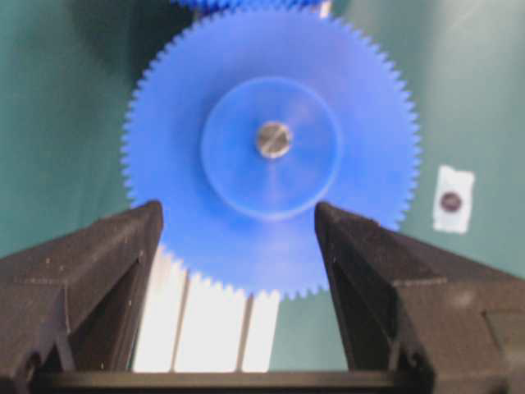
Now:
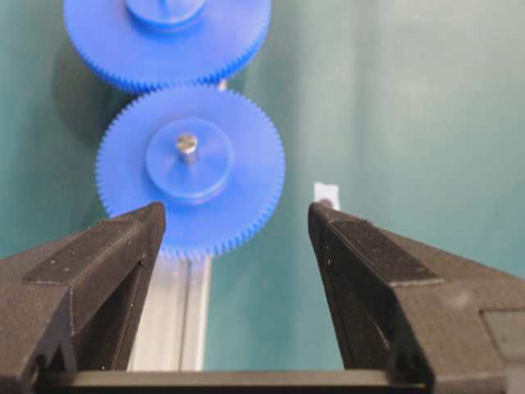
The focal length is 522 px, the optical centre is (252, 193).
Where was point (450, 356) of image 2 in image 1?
on the gripper
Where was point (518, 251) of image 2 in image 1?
out of view
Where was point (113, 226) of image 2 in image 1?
on the gripper
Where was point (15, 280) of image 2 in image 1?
on the gripper
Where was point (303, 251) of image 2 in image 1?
hidden
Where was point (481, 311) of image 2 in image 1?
on the gripper
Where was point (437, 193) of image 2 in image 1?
out of view
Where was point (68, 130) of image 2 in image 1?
[81, 50]
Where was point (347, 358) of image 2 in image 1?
on the gripper
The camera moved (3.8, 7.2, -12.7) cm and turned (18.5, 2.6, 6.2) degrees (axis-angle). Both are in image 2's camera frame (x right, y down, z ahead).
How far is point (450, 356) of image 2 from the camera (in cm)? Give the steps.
Match in image 1: it moves with the camera, so can't triangulate
Depth: about 8.2 cm
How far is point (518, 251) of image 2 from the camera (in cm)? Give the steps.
Match in image 1: out of view, so can't triangulate
Depth: about 35.8 cm
